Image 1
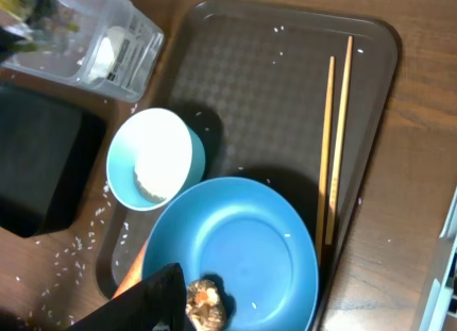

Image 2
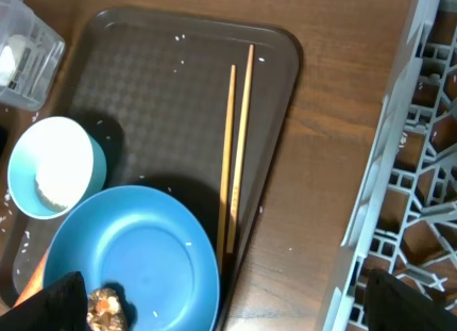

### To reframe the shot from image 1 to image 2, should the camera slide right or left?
right

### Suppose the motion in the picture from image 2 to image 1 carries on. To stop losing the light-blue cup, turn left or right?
right

